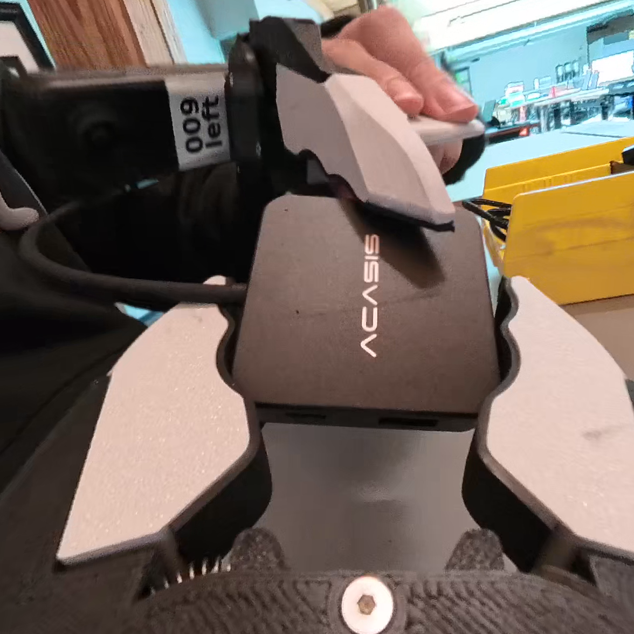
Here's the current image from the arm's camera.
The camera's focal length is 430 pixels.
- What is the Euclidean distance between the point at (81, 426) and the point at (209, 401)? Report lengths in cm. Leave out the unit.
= 2.2
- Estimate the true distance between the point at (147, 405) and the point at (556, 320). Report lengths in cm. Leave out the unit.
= 9.1
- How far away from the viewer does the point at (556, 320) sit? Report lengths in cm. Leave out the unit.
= 9.8
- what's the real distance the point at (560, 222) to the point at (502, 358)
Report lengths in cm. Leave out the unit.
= 27.3
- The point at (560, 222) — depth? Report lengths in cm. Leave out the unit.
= 31.1
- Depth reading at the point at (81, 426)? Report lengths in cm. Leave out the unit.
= 8.3
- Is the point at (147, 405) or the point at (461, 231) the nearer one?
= point at (147, 405)
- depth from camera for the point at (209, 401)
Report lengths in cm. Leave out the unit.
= 8.5
